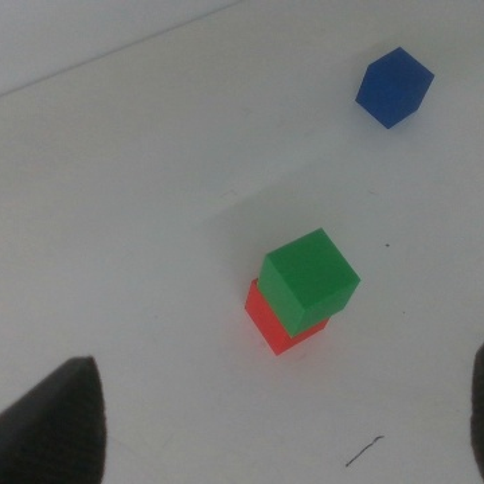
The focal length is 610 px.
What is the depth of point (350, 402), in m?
0.48
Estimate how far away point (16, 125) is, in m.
0.59
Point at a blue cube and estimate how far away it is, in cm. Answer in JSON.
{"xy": [393, 88], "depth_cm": 62.0}
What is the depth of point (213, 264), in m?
0.54
